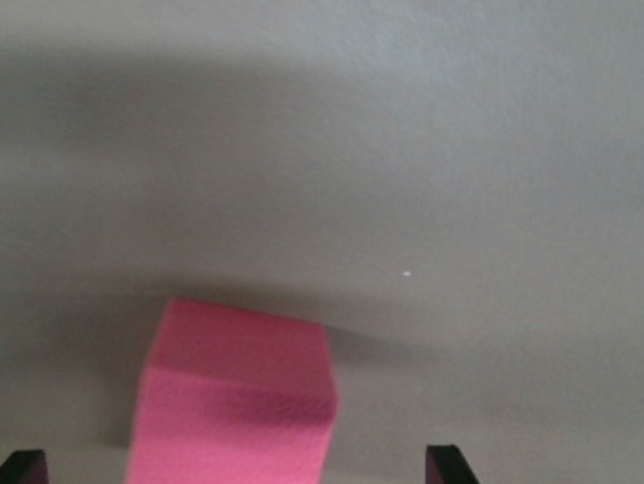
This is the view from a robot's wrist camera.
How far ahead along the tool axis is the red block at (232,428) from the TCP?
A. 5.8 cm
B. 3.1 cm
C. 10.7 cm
B
